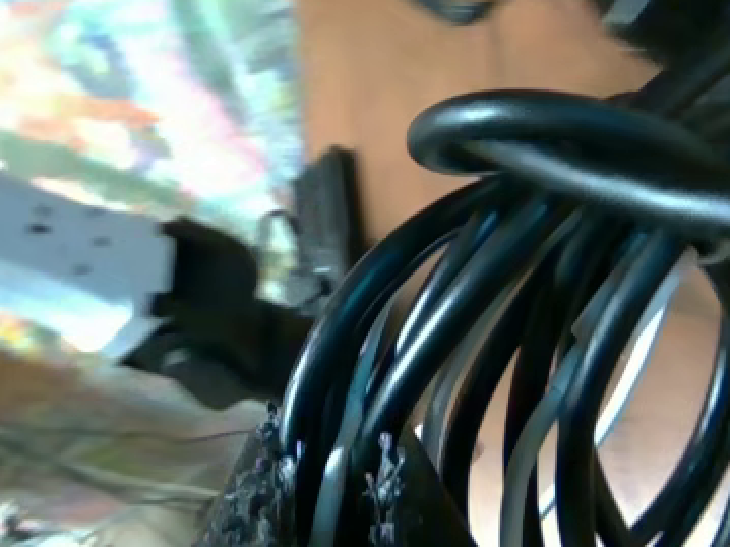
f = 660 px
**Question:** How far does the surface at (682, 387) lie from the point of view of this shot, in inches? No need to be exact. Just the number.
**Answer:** 12

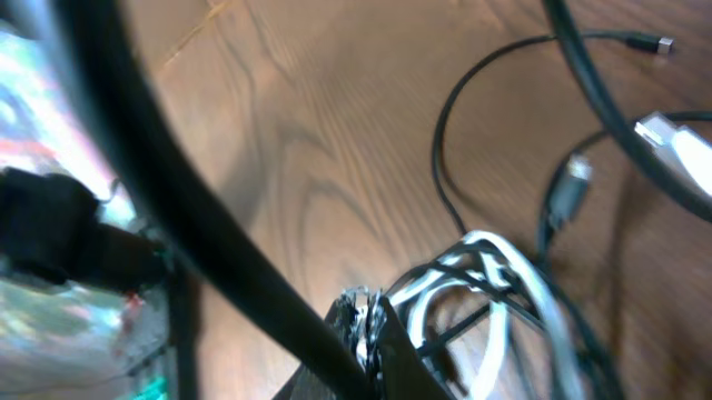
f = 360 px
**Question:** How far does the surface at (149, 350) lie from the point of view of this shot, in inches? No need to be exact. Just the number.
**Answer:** 12

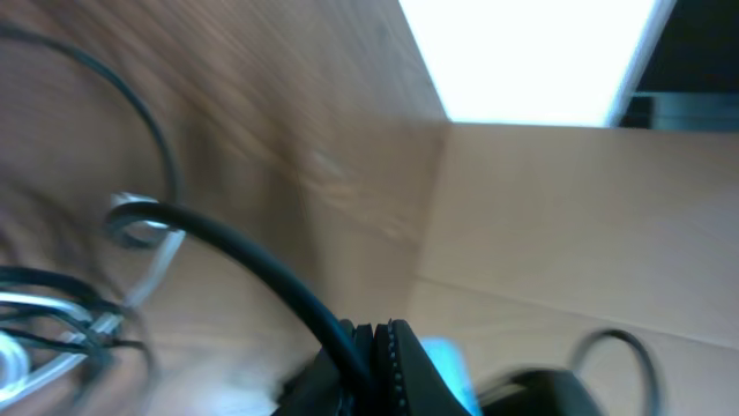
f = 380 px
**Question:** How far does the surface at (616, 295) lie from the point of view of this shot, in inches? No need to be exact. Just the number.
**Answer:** 30

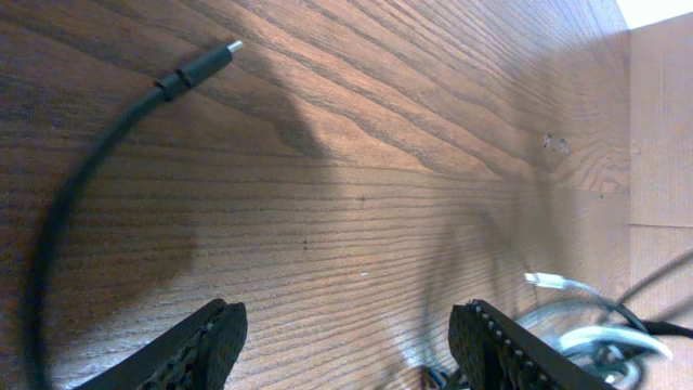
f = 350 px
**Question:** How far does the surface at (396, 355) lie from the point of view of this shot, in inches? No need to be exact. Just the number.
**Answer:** 7

